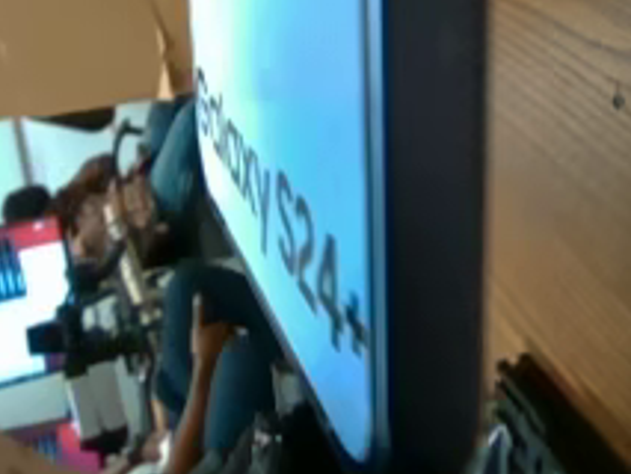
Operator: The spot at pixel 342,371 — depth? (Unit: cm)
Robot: 6.9 centimetres.
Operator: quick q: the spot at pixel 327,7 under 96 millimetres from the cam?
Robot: Yes.
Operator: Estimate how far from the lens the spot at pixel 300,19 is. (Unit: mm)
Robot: 69 millimetres.
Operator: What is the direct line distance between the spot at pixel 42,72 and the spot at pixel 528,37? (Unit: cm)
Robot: 46.8 centimetres.
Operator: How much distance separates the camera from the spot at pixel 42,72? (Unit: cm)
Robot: 77.9 centimetres.
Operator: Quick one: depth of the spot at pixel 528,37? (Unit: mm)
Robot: 440 millimetres.
